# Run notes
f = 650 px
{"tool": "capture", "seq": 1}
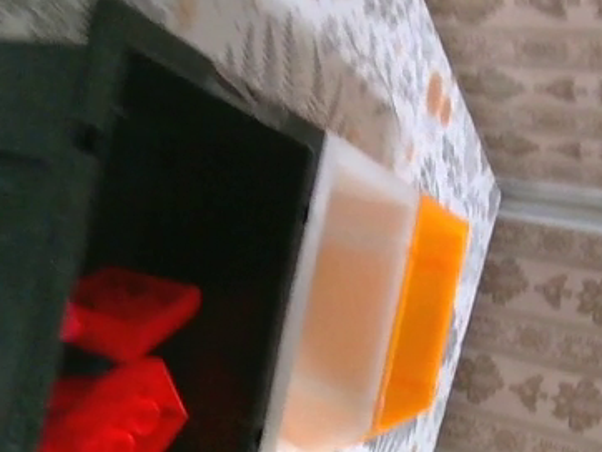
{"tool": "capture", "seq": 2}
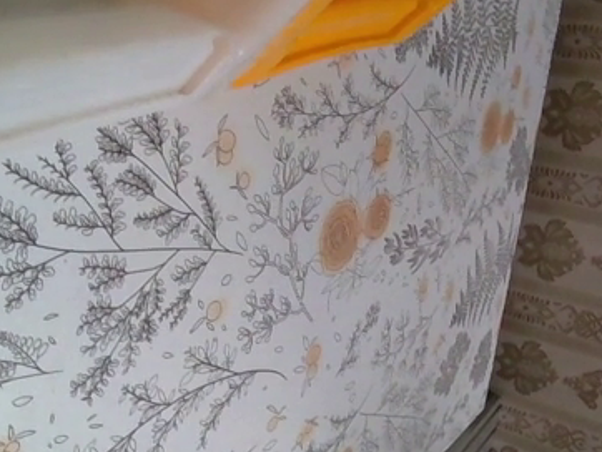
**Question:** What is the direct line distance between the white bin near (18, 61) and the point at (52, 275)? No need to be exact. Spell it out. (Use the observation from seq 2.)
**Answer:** nine centimetres

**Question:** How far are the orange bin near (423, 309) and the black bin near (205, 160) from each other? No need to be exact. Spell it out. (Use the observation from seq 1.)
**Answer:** twenty-five centimetres

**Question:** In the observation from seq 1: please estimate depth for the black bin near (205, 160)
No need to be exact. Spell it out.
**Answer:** twenty-seven centimetres

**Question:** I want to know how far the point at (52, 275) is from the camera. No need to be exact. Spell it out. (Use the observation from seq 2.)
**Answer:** twenty centimetres

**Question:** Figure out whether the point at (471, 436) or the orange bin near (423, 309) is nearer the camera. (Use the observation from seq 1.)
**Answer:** the orange bin near (423, 309)

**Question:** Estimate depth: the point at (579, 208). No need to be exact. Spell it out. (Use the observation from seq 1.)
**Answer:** eighty-six centimetres

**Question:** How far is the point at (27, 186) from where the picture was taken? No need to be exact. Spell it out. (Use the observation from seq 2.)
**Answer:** nineteen centimetres

